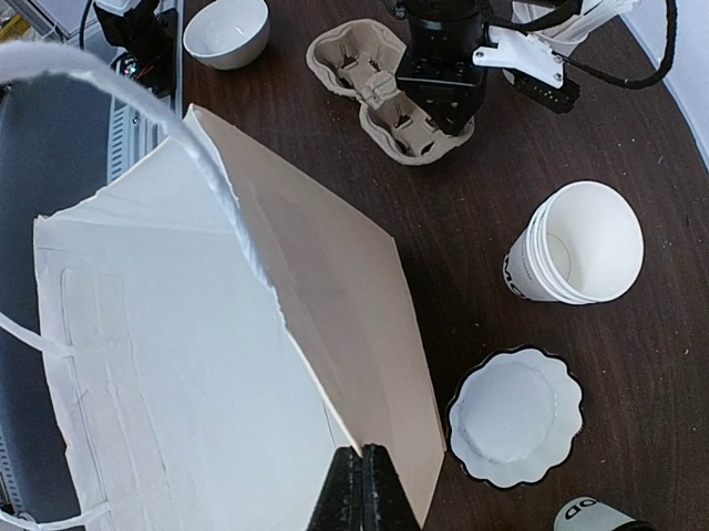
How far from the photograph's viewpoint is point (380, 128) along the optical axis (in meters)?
0.36

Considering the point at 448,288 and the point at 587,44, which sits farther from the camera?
the point at 587,44

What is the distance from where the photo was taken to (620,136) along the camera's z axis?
1.275 feet

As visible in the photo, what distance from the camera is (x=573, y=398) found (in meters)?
0.31

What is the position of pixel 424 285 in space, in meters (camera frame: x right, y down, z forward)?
(0.065, 0.023, 0.375)

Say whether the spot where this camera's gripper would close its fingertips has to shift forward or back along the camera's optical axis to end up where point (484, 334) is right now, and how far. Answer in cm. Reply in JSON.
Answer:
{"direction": "forward", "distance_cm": 26.9}

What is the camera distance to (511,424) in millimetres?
334

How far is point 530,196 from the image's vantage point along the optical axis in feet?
1.25

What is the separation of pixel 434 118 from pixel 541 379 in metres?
0.27

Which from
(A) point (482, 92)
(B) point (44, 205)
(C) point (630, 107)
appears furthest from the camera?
(B) point (44, 205)

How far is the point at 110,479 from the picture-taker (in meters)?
0.13

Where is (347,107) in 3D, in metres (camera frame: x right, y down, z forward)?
(-0.015, -0.183, 0.419)

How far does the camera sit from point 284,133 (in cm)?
41.8

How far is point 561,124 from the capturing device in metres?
0.40

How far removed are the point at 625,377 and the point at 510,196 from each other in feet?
0.81

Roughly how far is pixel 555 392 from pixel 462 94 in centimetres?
29.2

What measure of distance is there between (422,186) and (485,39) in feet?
0.58

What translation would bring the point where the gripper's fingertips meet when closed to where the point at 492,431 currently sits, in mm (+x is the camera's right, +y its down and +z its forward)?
(131, 115, 242)

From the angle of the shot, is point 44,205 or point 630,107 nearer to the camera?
point 630,107

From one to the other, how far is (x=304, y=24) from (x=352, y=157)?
23.2 centimetres

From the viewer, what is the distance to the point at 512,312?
363 mm

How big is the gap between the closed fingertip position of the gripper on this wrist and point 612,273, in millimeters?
246

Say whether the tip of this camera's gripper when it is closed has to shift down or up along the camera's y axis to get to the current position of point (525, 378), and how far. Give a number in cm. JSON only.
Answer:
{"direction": "down", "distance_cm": 6.2}

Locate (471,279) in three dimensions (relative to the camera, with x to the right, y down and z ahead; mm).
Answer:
(113, 17, 373)

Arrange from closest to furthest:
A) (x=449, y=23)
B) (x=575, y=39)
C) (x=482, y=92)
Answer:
(x=449, y=23) → (x=482, y=92) → (x=575, y=39)

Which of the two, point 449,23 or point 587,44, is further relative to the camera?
point 587,44
